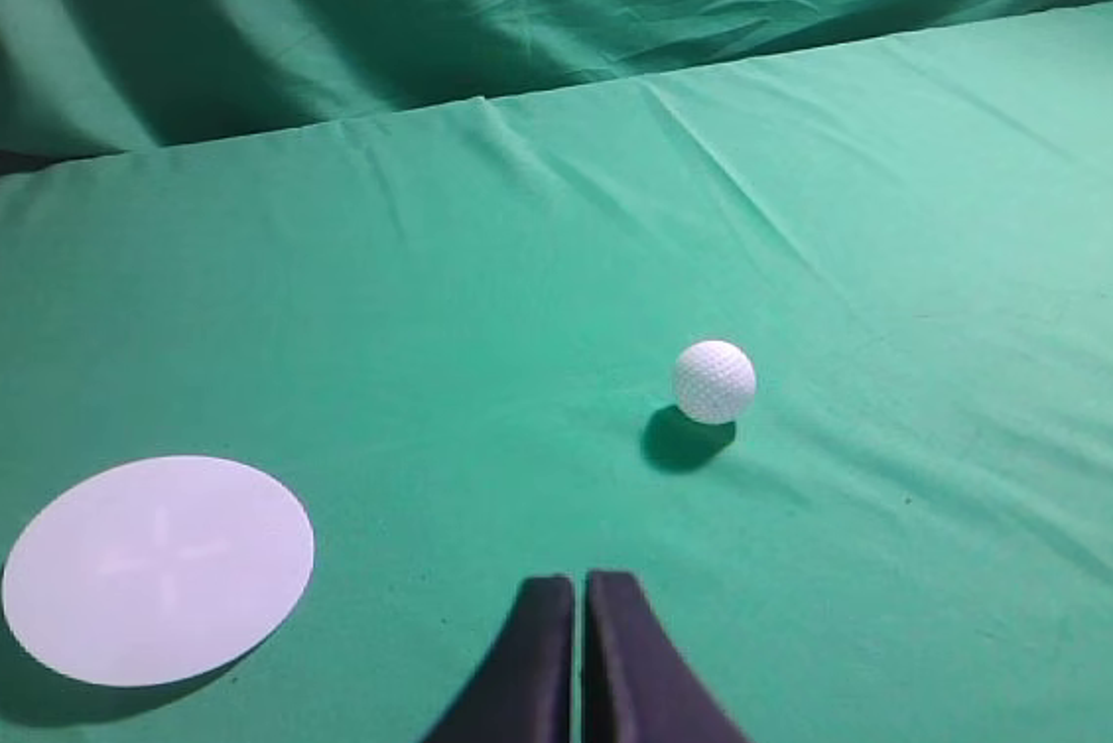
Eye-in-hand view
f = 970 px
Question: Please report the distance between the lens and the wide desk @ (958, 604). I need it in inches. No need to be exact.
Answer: Looks like 15 in.

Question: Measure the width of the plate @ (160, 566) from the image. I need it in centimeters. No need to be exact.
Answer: 12 cm, roughly.

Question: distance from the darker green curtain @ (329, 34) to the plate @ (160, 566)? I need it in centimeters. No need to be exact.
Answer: I'd say 46 cm.

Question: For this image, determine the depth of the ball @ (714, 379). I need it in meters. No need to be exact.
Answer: That's 0.44 m.

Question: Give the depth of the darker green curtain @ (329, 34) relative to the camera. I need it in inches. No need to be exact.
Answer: Looks like 28 in.

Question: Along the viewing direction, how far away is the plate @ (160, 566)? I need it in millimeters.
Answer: Approximately 401 mm.

